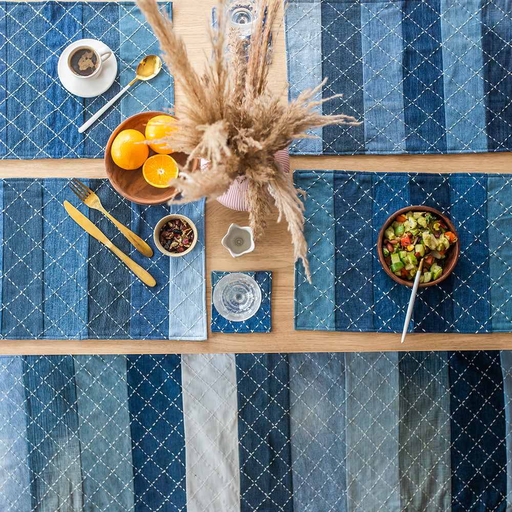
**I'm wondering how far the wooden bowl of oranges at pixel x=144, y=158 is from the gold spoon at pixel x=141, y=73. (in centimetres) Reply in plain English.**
They're about 18 cm apart.

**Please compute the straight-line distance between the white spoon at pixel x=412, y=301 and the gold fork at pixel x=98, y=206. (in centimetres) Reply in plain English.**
About 61 cm, straight-line.

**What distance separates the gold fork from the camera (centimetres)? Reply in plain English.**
118 cm or so.

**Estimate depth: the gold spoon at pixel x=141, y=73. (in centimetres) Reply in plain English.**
It's 119 cm away.

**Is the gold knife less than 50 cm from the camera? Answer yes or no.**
No

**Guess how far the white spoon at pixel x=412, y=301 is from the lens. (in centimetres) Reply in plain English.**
About 113 cm.

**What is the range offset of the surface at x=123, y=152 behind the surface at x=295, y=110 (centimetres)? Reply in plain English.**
I'd say 22 cm.

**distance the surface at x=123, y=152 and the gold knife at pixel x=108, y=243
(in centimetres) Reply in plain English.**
About 18 cm.

